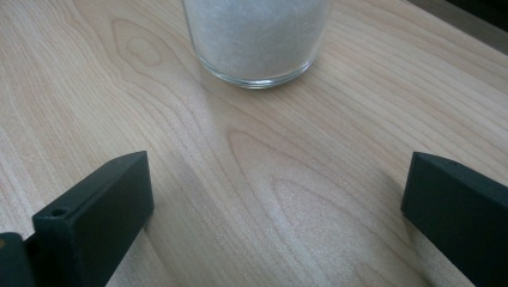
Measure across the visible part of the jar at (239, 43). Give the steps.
Real size ≈ 4.4 cm
Edge pixels: (193, 43), (318, 43)
Apparent size = 318 - 193 = 125 px
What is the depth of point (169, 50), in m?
0.120
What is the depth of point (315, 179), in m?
0.092
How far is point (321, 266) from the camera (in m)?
0.080
